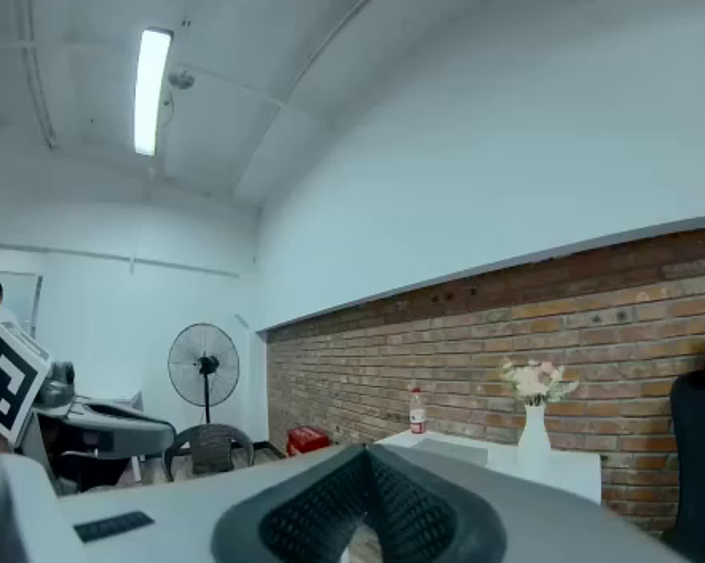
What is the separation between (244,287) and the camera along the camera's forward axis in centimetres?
274.4

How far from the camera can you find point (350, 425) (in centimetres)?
132.0

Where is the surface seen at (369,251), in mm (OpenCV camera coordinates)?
(86, -160, 1264)

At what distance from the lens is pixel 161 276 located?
2.28 metres

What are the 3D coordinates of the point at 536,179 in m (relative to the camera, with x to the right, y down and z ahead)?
(0.596, -0.360, 0.654)

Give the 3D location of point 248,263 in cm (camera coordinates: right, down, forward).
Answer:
(-126.0, -23.0, 283.9)

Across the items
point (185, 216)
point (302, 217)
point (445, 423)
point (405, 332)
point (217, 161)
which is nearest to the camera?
point (445, 423)

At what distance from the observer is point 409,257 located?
104.1cm

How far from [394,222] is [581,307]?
85.3 cm

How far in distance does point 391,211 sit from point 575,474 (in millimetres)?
1248

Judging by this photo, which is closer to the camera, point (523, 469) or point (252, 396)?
point (523, 469)

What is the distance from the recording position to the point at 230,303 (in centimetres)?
261.7

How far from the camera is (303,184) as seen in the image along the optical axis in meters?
2.13

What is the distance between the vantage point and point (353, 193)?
147.5 cm

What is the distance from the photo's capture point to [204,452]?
3.891ft

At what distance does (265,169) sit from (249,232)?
0.82 meters

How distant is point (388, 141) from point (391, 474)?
152.6cm

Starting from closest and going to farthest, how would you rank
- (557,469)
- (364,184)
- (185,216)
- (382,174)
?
(557,469)
(382,174)
(364,184)
(185,216)

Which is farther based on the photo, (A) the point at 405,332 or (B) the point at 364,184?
(B) the point at 364,184

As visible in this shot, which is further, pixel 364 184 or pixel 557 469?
pixel 364 184

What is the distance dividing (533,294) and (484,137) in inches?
25.35

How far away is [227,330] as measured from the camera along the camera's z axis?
8.263 ft

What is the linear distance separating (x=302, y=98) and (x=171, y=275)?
2.15 metres
